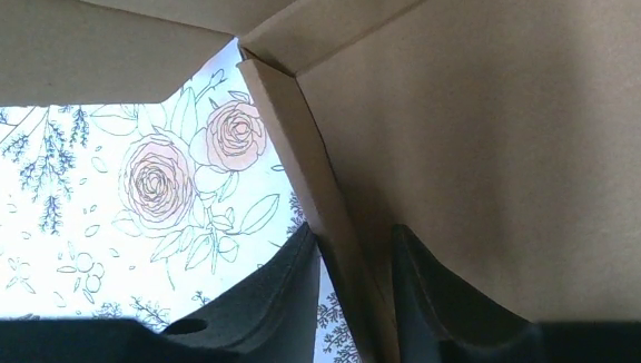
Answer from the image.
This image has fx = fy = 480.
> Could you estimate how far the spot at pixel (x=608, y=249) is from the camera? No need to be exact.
13 cm.
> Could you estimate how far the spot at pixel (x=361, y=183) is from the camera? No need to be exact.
16 cm.
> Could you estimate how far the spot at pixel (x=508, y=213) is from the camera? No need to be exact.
14 cm.
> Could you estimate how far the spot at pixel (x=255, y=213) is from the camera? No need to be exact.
18 cm.
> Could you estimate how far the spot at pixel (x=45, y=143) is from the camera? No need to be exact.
22 cm.
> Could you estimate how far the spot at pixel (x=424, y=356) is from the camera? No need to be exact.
8 cm.
